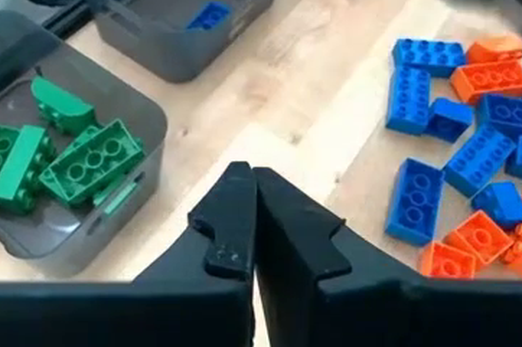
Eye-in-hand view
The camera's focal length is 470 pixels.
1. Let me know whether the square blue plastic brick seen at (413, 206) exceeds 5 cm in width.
No
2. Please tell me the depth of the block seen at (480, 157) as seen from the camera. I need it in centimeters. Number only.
39.4
